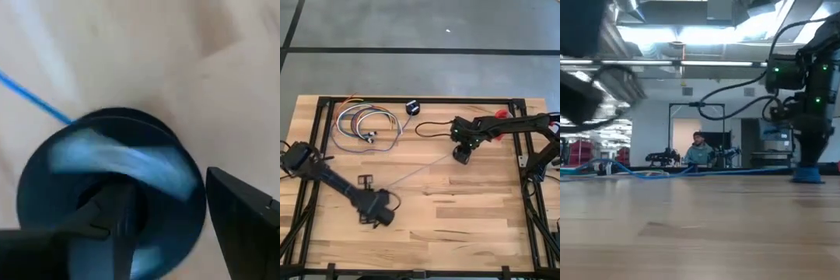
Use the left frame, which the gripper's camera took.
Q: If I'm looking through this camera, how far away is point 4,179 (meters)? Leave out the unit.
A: 0.112
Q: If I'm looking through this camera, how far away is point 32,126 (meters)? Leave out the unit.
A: 0.108
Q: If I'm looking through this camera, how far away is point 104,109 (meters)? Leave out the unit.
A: 0.105
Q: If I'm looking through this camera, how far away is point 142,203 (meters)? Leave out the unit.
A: 0.093
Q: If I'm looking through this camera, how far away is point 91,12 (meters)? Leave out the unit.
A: 0.099
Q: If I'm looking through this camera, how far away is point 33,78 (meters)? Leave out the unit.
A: 0.104
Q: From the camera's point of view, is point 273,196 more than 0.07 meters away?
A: yes
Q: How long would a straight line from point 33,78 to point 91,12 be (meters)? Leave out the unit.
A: 0.036
